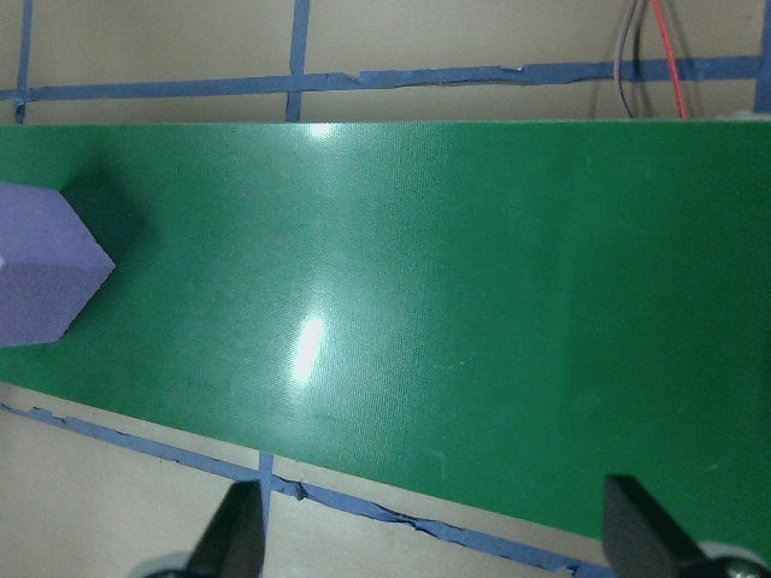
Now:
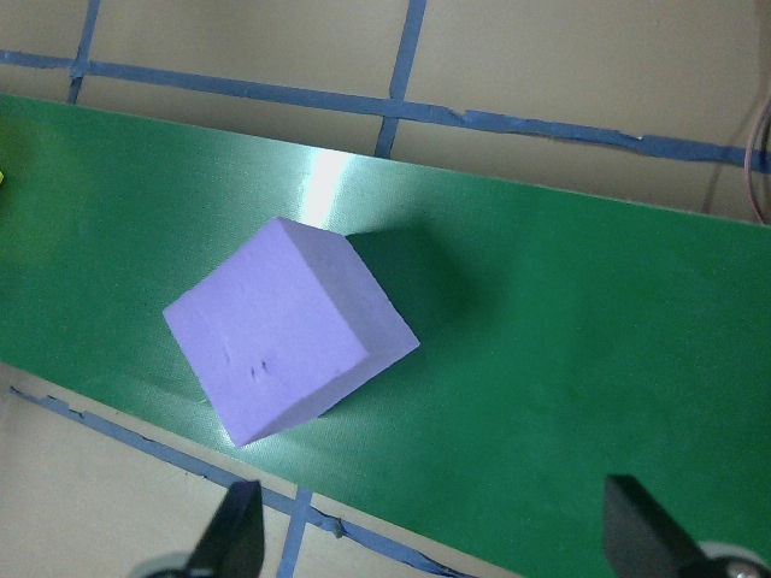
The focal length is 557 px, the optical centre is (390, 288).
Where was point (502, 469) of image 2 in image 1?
[403, 397]
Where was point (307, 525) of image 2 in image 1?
[272, 493]
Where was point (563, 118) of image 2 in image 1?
[448, 63]
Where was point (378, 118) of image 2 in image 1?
[283, 94]
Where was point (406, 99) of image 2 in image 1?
[305, 71]
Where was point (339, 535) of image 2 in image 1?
[300, 497]
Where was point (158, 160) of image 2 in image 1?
[75, 162]
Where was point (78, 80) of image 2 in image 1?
[22, 107]
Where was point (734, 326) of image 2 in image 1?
[590, 224]
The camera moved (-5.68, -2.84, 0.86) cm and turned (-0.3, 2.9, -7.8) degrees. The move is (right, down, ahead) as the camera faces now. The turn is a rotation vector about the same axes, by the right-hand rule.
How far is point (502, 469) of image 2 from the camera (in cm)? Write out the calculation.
In image 1: (403, 397)
Lens distortion: small
Without the rotation = (403, 397) rotated by (0.3, -2.9, 7.8) degrees = (360, 393)
Shift in x = 360 − 502 = -142 px
Pixels from centre = 360 − 390 = -30 px
Depth = (focal length × move right − pixels from centre × move ahead) ÷ shift = (557 × (-5.68) − (-30) × 0.86) ÷ (-142) = (-3163.76 − (-25.8)) ÷ (-142) = -3137.96 ÷ (-142) = 22.1 cm
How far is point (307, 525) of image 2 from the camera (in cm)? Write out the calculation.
In image 1: (272, 493)
Lens distortion: small
Without the rotation = (272, 493) rotated by (0.3, -2.9, 7.8) degrees = (216, 472)
Shift in x = 216 − 307 = -91 px
Pixels from centre = 216 − 390 = -174 px
Depth = (focal length × move right − pixels from centre × move ahead) ÷ shift = (557 × (-5.68) − (-174) × 0.86) ÷ (-91) = (-3163.76 − (-149.64)) ÷ (-91) = -3014.12 ÷ (-91) = 33.1 cm
